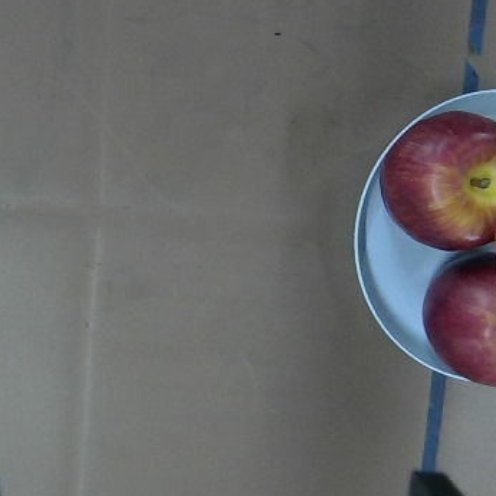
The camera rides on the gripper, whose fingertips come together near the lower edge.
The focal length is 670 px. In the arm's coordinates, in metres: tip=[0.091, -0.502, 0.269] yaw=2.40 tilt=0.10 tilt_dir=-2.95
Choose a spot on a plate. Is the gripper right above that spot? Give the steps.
Plate: pixel (396, 268)
Spot straight below the gripper: (148, 334)
Gap right in the image ≈ 0.158 m
Gap up in the image ≈ 0.039 m
Image right, in the arm's axes = (cos(yaw), sin(yaw)) = (cos(2.40), sin(2.40)) = (-0.737, 0.675)
Image up, in the arm's axes = (-sin(yaw), cos(yaw)) = (-0.675, -0.737)
Move = gap right × image right + gap up × image up = 0.158 × (-0.737, 0.675) + 0.039 × (-0.675, -0.737) = (-0.143, 0.078) m
Goal = tip + move = (0.091, -0.502) + (-0.143, 0.078) = (-0.052, -0.424) m
Length of the move = √((-0.143)² + 0.078²) = 0.163 m
Lined up (within 0.02 m)? 0.163 ≥ 0.02, so no
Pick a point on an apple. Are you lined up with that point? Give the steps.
Apple: pixel (459, 167)
Spot straight below the gripper: (148, 334)
Gap right in the image ≈ 0.165 m
Gap up in the image ≈ 0.095 m
Image right, in the arm's axes = (cos(yaw), sin(yaw)) = (cos(2.40), sin(2.40)) = (-0.737, 0.675)
Image up, in the arm's axes = (-sin(yaw), cos(yaw)) = (-0.675, -0.737)
Move = gap right × image right + gap up × image up = 0.165 × (-0.737, 0.675) + 0.095 × (-0.675, -0.737) = (-0.186, 0.041) m
Goal = tip + move = (0.091, -0.502) + (-0.186, 0.041) = (-0.095, -0.461) m
Length of the move = √((-0.186)² + 0.041²) = 0.190 m
Lined up (within 0.02 m)? 0.190 ≥ 0.02, so no
